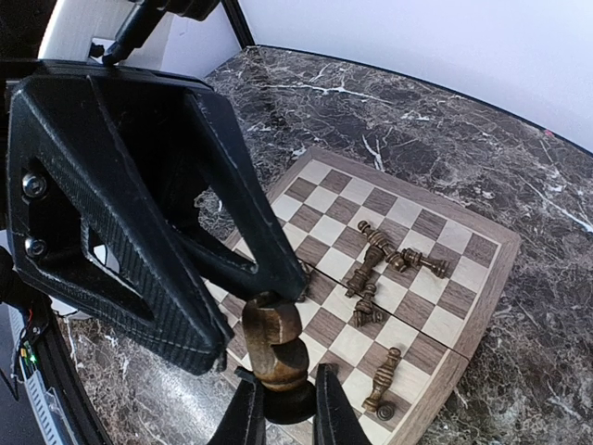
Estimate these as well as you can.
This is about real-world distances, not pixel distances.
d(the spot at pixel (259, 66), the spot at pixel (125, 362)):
619 millimetres
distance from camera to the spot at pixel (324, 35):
580 millimetres
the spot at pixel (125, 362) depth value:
343 millimetres
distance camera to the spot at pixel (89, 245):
87 millimetres
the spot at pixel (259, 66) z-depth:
642 millimetres
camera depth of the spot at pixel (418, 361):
242 millimetres
